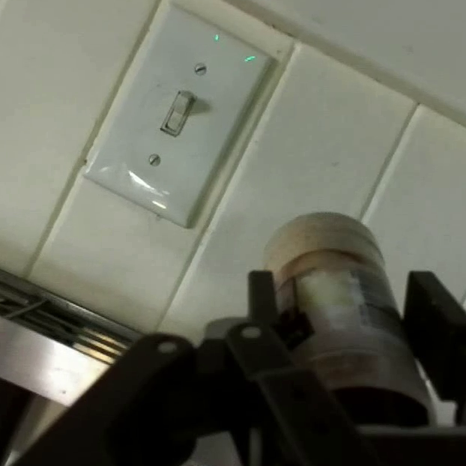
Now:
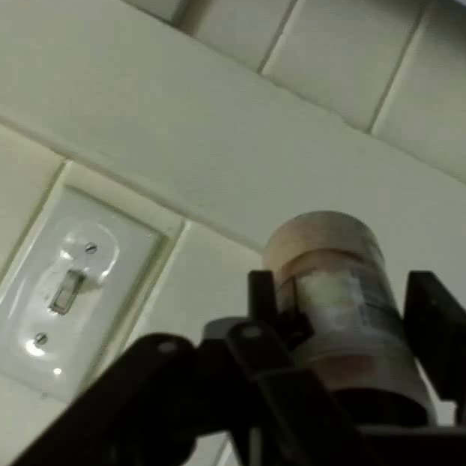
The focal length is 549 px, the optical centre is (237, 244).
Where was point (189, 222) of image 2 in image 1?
[298, 45]
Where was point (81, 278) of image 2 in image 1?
[191, 99]
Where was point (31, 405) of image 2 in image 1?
[145, 226]
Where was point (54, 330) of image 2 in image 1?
[166, 152]
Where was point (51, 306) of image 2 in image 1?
[162, 128]
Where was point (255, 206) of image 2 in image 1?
[371, 24]
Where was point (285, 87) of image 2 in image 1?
out of view
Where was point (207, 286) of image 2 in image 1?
[317, 112]
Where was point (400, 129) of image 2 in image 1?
out of view
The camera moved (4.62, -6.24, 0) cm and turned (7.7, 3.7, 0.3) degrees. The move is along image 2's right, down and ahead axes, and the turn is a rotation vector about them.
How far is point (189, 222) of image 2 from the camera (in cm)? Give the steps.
Match in image 1: (298, 45)
Lens distortion: small
Without the rotation = (298, 45) rotated by (-7.7, -3.7, -0.3) degrees = (260, 126)
Disparity in y = 126 - 222 = -96 px
Pixels from centre = 126 - 244 = -118 px
Depth = (focal length × move down - pixels from centre × move ahead) / disparity = (549 × (-6.24) - (-118) × 0) / (-96) = (-3425.76 - 0) / (-96) = -3425.76 / (-96) = 35.7 cm
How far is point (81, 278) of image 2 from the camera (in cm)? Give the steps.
Match in image 1: (191, 99)
Lens distortion: small
Without the rotation = (191, 99) rotated by (-7.7, -3.7, -0.3) degrees = (156, 175)
Disparity in y = 175 - 278 = -103 px
Pixels from centre = 175 - 244 = -69 px
Depth = (focal length × move down - pixels from centre × move ahead) / disparity = (549 × (-6.24) - (-69) × 0) / (-103) = (-3425.76 - 0) / (-103) = -3425.76 / (-103) = 33.3 cm
